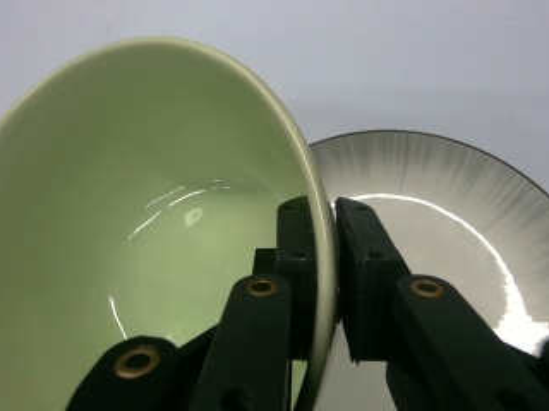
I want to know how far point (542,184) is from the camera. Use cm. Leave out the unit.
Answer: 18.5
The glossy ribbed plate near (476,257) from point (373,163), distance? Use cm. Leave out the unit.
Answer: 7.0
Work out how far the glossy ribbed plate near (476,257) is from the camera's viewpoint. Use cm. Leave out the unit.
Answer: 17.5
